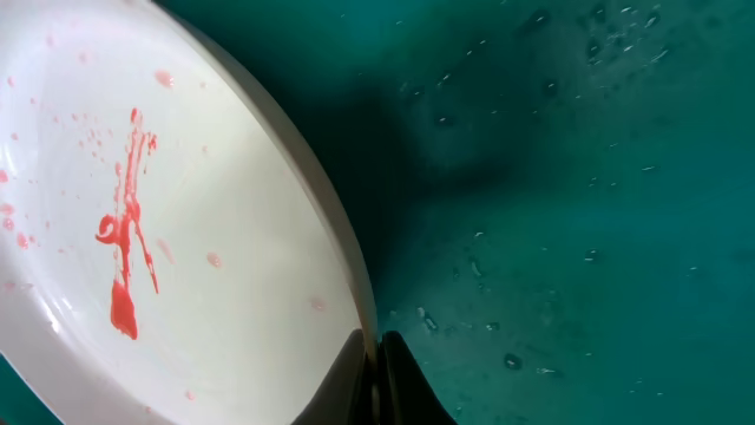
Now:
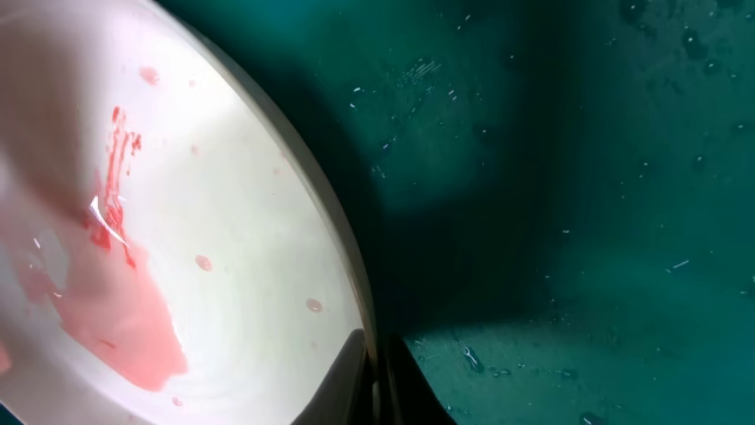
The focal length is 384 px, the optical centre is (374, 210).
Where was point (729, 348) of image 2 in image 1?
[586, 297]
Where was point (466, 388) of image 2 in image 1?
[427, 344]
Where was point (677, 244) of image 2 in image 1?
[546, 230]
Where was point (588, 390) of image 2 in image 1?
[507, 336]
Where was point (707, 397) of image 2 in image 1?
[579, 332]
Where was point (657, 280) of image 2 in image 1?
[539, 254]
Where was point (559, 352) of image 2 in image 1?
[486, 309]
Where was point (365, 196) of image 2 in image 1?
[352, 207]
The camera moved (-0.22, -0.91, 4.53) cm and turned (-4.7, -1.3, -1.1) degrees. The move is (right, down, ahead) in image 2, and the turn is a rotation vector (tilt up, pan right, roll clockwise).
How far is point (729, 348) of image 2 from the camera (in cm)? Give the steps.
In image 1: (586, 297)
Lens distortion: small
With the camera's turn undone = (586, 297) rotated by (4.7, 1.3, 1.1) degrees = (593, 269)
Parallax in x = 593 - 729 = -136 px
Pixels from centre = 593 - 374 = 219 px
Depth = (focal length · move right - pixels from centre · move ahead) / parallax = (384 · (-0.22) - 219 · 4.53) / (-136) = (-84.48 - 992.07) / (-136) = -1076.55 / (-136) = 7.9 cm
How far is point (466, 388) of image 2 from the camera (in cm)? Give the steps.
In image 1: (427, 344)
Lens distortion: small
With the camera's turn undone = (427, 344) rotated by (4.7, 1.3, 1.1) degrees = (432, 311)
Parallax in y = 311 - 388 = -77 px
Pixels from centre = 311 - 210 = 101 px
Depth = (focal length · move down - pixels from centre · move ahead) / parallax = (384 · (-0.91) - 101 · 4.53) / (-77) = (-349.44 - 457.53) / (-77) = -806.97 / (-77) = 10.5 cm
